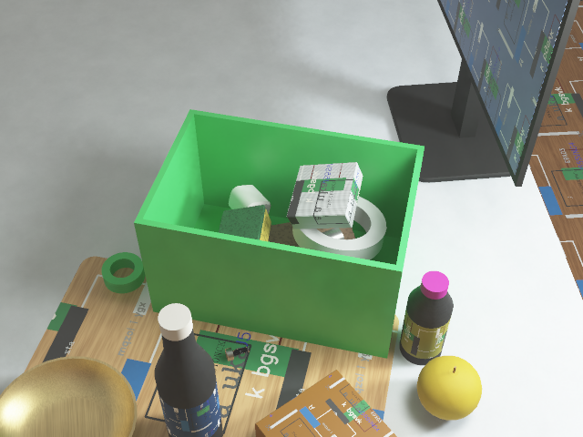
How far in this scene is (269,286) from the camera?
35.52 inches

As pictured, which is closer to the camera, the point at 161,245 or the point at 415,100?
the point at 161,245

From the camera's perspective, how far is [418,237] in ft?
3.562

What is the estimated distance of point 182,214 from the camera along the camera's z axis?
102.6cm

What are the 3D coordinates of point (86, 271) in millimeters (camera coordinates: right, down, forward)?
(-272, 71, 1043)

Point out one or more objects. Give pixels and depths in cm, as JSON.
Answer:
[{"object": "monitor", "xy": [504, 83], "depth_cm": 97.0}]

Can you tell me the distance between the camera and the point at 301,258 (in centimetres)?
85.1

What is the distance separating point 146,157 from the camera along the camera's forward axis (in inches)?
46.86

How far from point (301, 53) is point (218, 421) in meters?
0.736

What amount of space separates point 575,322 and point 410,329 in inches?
9.24

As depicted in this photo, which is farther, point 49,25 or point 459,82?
point 49,25

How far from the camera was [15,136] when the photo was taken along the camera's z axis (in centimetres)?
122.2

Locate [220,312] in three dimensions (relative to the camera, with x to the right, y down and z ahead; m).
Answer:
(-0.087, 0.116, 0.965)

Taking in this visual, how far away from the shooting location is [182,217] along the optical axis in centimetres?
102.8

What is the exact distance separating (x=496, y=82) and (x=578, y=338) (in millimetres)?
337

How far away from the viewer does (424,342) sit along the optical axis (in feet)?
2.993

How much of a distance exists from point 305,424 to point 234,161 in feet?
1.201

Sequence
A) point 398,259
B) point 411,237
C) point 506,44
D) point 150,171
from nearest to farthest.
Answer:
1. point 398,259
2. point 506,44
3. point 411,237
4. point 150,171
